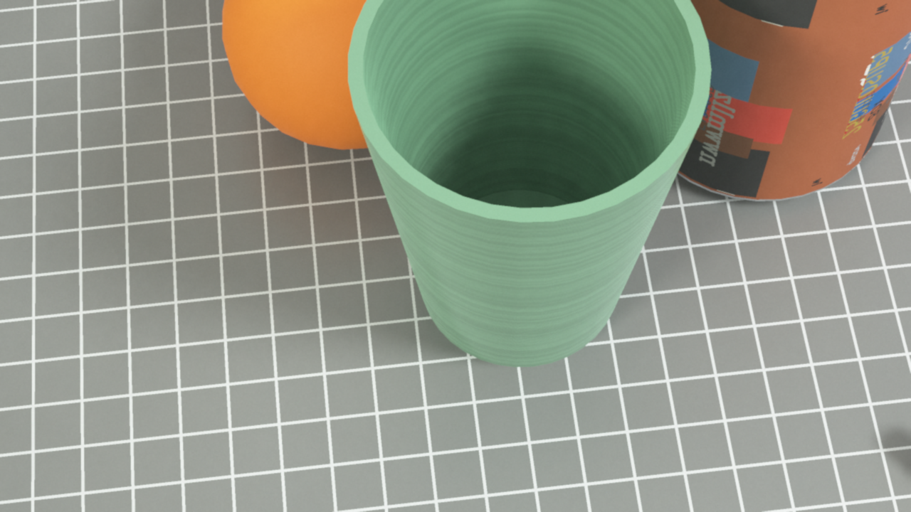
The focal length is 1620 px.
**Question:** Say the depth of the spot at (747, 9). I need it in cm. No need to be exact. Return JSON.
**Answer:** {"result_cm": 34}

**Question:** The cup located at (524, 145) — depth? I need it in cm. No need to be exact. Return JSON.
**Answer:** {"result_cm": 39}

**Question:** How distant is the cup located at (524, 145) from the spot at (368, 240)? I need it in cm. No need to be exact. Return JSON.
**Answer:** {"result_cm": 5}

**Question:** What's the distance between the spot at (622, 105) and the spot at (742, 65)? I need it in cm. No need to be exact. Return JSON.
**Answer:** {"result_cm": 3}

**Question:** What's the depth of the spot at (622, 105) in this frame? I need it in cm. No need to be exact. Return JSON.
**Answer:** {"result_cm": 36}

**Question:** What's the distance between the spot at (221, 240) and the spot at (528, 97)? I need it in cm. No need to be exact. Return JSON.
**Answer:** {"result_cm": 9}

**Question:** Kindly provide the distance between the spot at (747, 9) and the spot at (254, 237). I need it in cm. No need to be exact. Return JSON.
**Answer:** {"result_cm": 14}

